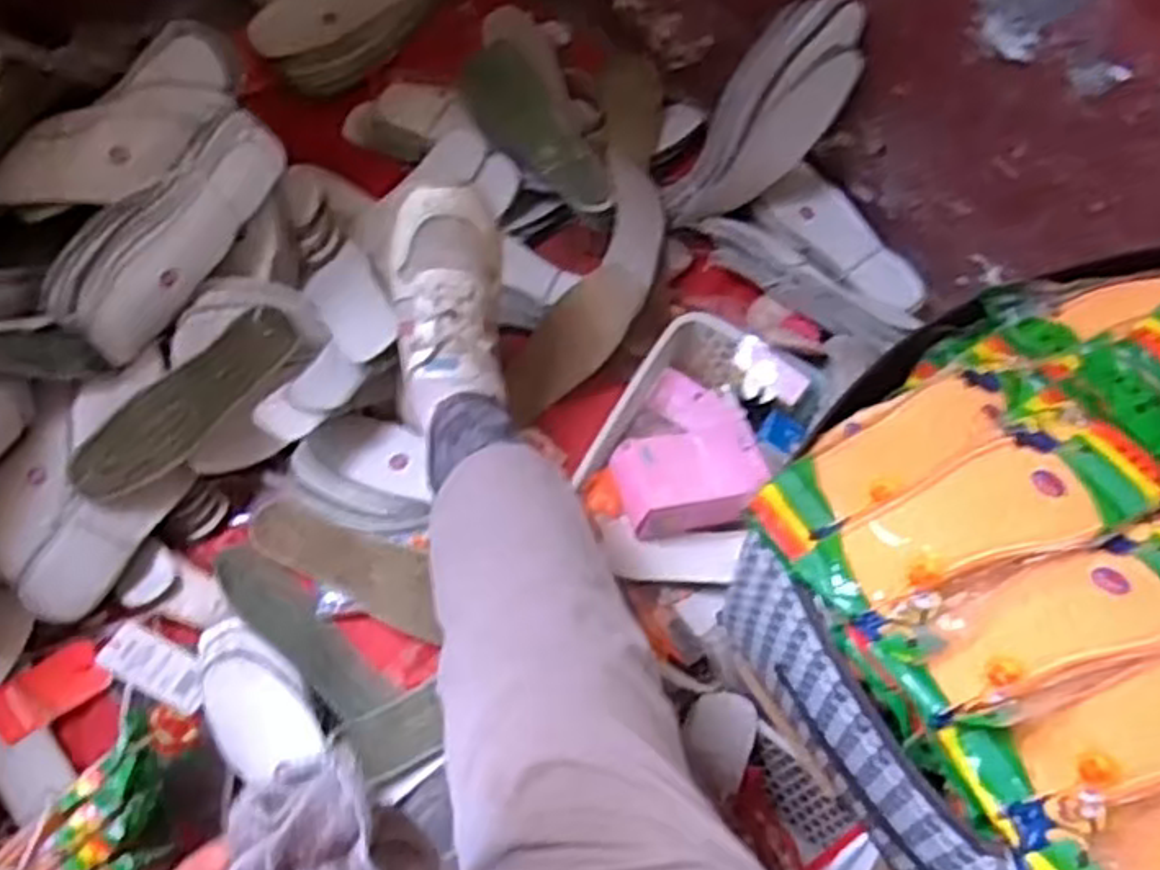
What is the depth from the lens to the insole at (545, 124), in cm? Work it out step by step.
Edges: (472, 55), (605, 212)
Physical size parallel to the image plane ≈ 19.8 cm
Size in pixels = √((605 - 472)² + (212 - 55)²) = 206 px
Focal length ≈ 1000 px
Depth = focal length · physical size / size in pixels = 1000 · 19.8 / 206 = 96.1 cm
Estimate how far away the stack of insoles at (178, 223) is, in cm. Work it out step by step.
Edges: (256, 118), (77, 333)
Physical size parallel to the image plane ≈ 23.7 cm
Size in pixels = √((256 - 77)² + (333 - 118)²) = 280 px
Depth = focal length · physical size / size in pixels = 1000 · 23.7 / 280 = 84.6 cm
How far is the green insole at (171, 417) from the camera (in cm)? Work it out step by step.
Edges: (82, 495), (290, 318)
Physical size parallel to the image plane ≈ 22.7 cm
Size in pixels = √((290 - 82)² + (495 - 318)²) = 273 px
Depth = focal length · physical size / size in pixels = 1000 · 22.7 / 273 = 83.2 cm
